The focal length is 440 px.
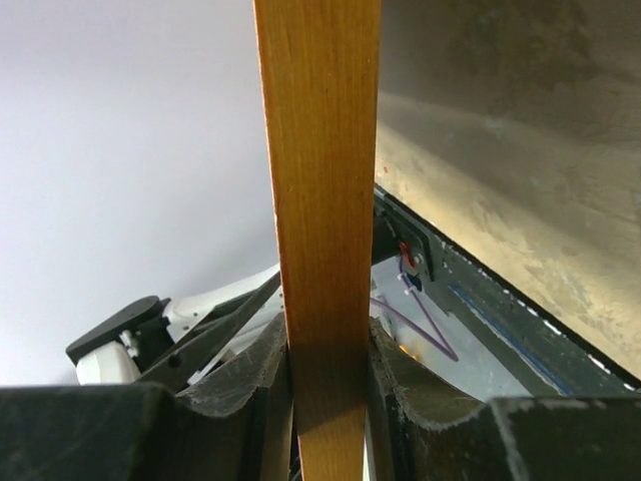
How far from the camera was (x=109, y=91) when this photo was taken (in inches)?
28.19

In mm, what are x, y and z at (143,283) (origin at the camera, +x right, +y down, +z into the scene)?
(-347, 84, 863)

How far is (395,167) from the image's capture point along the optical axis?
1.706ft

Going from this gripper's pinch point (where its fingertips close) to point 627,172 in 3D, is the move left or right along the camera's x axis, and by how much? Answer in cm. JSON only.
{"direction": "right", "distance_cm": 14.4}

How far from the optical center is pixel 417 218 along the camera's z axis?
20.86 inches

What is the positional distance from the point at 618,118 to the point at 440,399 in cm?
18.7

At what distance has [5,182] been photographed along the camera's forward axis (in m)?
0.73

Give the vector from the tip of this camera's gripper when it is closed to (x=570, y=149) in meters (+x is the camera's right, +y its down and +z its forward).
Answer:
(0.133, -0.078, 0.083)

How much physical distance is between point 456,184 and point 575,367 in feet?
0.57

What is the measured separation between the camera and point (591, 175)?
0.22 metres

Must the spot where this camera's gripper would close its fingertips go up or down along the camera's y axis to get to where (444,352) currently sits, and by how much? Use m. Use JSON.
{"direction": "down", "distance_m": 0.138}

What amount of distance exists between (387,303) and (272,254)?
0.26 metres

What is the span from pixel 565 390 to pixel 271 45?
377 mm

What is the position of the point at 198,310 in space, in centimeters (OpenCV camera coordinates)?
(-16.0, 9.2, 57.7)

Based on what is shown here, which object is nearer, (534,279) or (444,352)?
(534,279)

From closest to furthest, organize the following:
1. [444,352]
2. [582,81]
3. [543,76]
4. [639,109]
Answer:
[639,109]
[582,81]
[543,76]
[444,352]

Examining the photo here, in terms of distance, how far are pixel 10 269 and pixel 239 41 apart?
57.0 centimetres

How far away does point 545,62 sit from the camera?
223 millimetres

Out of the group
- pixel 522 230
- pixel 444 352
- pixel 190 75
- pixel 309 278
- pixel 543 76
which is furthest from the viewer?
pixel 190 75

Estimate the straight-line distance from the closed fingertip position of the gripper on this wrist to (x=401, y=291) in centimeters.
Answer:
61.9

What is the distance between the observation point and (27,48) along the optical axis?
0.67 meters

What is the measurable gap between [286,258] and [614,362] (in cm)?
27.8

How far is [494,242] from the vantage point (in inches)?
14.14

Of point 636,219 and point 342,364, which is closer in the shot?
point 342,364

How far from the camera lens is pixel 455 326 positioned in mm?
551

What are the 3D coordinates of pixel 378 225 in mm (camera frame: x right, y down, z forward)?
(80, -20, 601)

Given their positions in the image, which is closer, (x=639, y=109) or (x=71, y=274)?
(x=639, y=109)
